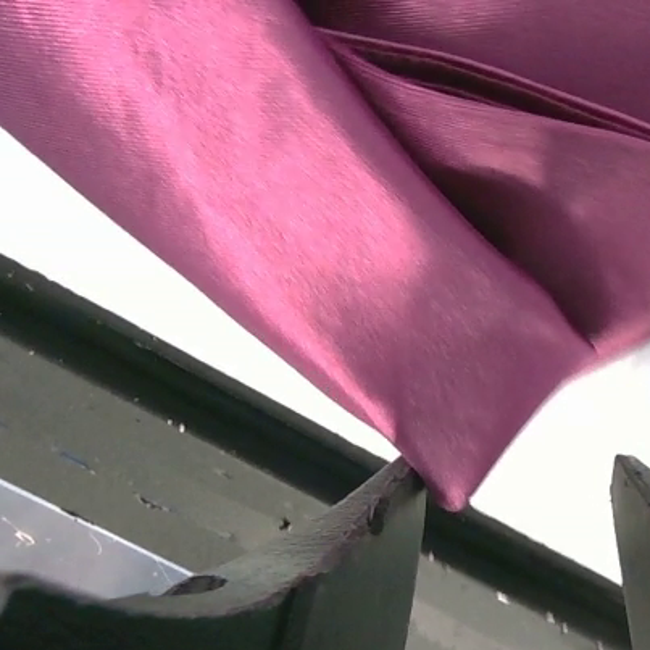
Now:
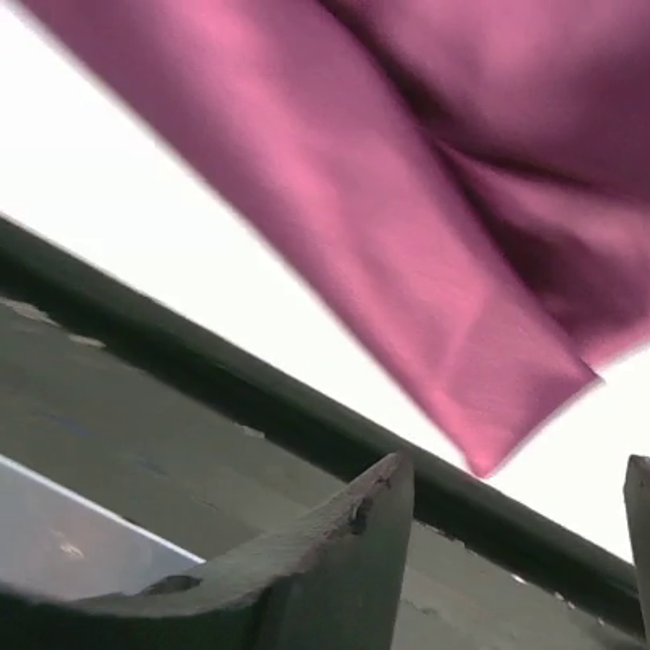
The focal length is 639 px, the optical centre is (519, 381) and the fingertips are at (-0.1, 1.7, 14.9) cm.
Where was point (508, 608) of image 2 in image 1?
[493, 626]
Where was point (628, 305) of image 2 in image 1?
[626, 293]
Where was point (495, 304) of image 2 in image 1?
[446, 270]
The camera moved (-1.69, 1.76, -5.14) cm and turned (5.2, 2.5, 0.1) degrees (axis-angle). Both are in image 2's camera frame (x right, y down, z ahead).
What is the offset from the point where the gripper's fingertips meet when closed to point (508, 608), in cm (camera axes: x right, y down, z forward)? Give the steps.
Match in image 1: (493, 626)
Lens distortion: small
Corrected for the turn = (493, 626) rotated by (-5.2, -2.5, -0.1) degrees = (464, 696)
Disparity in y = 696 - 608 = 88 px
Pixels from centre = 696 - 381 = 315 px
Depth = (focal length * move down - pixels from centre * move ahead) / disparity = (639 * 1.76 - 315 * (-5.14)) / 88 = (1124.64 - (-1619.1)) / 88 = 2743.74 / 88 = 31.2 cm
Right of the camera = (x - centre x) * depth / focal length = (508 - 519) * 31.2 / 639 = -0.5 cm
Down from the camera = (y - centre y) * depth / focal length = (608 - 381) * 31.2 / 639 = 11.1 cm
From the fingertips = (right, down, depth) - fingertips = (-0.5, 11.1, 31.2) - (-0.1, 1.7, 14.9) = (-0.4, 9.4, 16.3) cm
If I closed now, would that point be between the fingertips? no
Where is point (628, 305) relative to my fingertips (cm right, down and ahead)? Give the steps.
Match in image 1: (626, 293)
Lens distortion: small
Corrected for the turn = (626, 293) rotated by (-5.2, -2.5, -0.1) degrees = (597, 352)
Disparity in y = 352 - 305 = 47 px
Pixels from centre = 352 - 381 = -29 px
Depth = (focal length * move down - pixels from centre * move ahead) / disparity = (639 * 1.76 - (-29) * (-5.14)) / 47 = (1124.64 - 149.06) / 47 = 975.58 / 47 = 20.8 cm
Right of the camera = (x - centre x) * depth / focal length = (628 - 519) * 20.8 / 639 = 3.5 cm
Down from the camera = (y - centre y) * depth / focal length = (305 - 381) * 20.8 / 639 = -2.5 cm
From the fingertips = (right, down, depth) - fingertips = (3.5, -2.5, 20.8) - (-0.1, 1.7, 14.9) = (3.6, -4.2, 5.9) cm
If I closed now, would that point be between the fingertips? no
